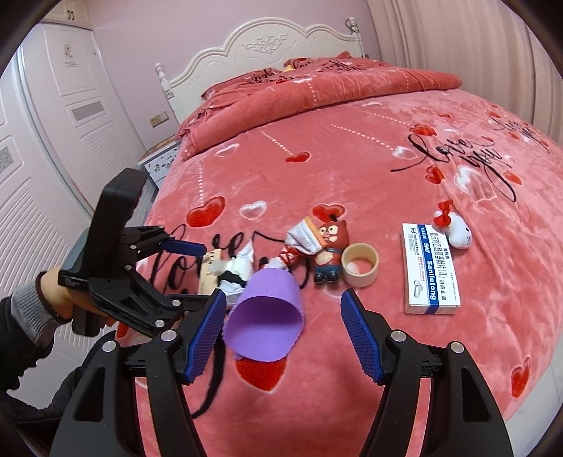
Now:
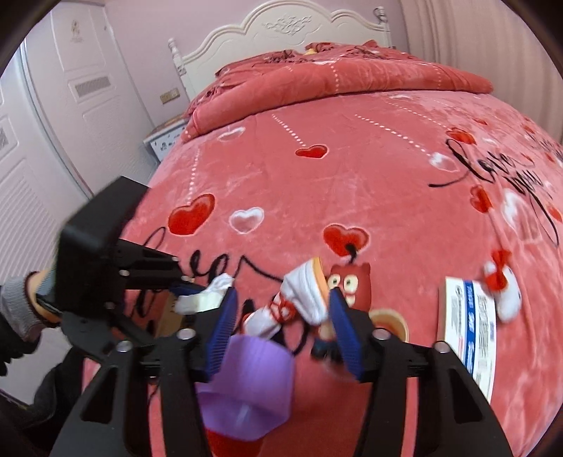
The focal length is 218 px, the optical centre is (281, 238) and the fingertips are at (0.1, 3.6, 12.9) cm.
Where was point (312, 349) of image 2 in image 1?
[314, 278]
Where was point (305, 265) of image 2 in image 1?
[301, 222]
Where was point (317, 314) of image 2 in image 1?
[314, 248]
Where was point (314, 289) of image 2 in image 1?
[308, 233]
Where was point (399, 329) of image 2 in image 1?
[373, 260]
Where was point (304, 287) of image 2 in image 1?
[302, 233]
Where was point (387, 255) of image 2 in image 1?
[360, 218]
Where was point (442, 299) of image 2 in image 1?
[403, 238]
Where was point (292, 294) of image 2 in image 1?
[295, 242]
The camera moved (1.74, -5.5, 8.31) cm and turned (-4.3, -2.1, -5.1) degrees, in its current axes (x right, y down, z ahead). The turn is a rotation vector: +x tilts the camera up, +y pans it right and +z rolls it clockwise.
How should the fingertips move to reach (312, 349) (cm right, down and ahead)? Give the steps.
Match in image 1: (314, 278)
Lens distortion: too large to triangulate
Estimated depth ≈ 14.4 cm
Right of the camera ≈ 2.3 cm
Down from the camera ≈ 8.2 cm
From the fingertips = (right, down, depth) − fingertips = (2.3, 8.2, 14.4) − (0.1, 3.6, 12.9) = (2.2, 4.6, 1.5) cm
If I closed now, would that point be between the fingertips? no
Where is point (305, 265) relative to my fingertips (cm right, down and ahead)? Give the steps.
Match in image 1: (301, 222)
Lens distortion: small
With the camera's turn undone = (301, 222) rotated by (4.3, 2.1, 5.1) degrees = (311, 208)
Shift in y = 208 − 265 = -57 px
Pixels from centre = 208 − 238 = -30 px
Depth = (focal length × move down − pixels from centre × move ahead) / shift = (218 × (-5.5) − (-30) × 8.31) / (-57) = (-1199 − (-249.3)) / (-57) = -949.7 / (-57) = 16.7 cm
Right of the camera = (x − centre x) × depth / focal length = (305 − 281) × 16.7 / 218 = 1.8 cm
Down from the camera = (y − centre y) × depth / focal length = (265 − 238) × 16.7 / 218 = 2.1 cm
From the fingertips = (right, down, depth) − fingertips = (1.8, 2.1, 16.7) − (0.1, 3.6, 12.9) = (1.7, -1.5, 3.8) cm
If I closed now, would that point be between the fingertips? no
